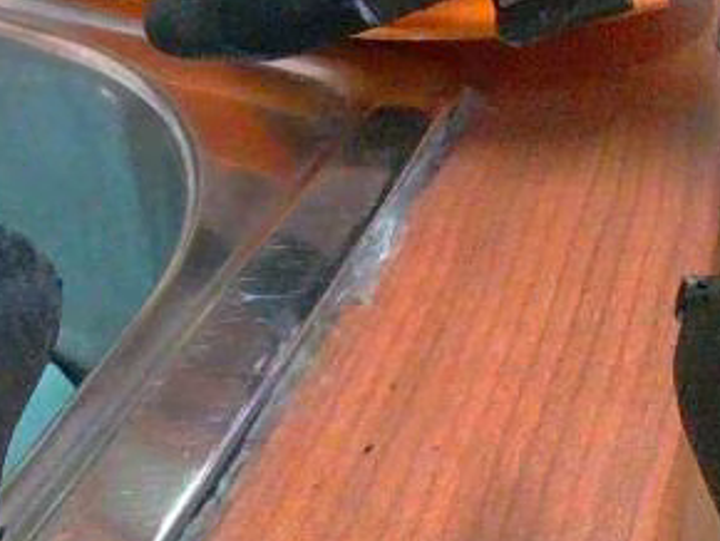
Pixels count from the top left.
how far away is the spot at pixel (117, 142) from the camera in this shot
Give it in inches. Approximately 11.1 inches.
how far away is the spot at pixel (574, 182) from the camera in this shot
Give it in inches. Approximately 9.7 inches.
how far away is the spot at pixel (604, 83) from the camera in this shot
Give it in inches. Approximately 11.3 inches.
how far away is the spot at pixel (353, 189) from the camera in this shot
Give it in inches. Approximately 8.9 inches.
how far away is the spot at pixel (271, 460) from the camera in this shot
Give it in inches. Approximately 6.7 inches.
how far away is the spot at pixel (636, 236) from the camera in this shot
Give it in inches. Approximately 9.0 inches.
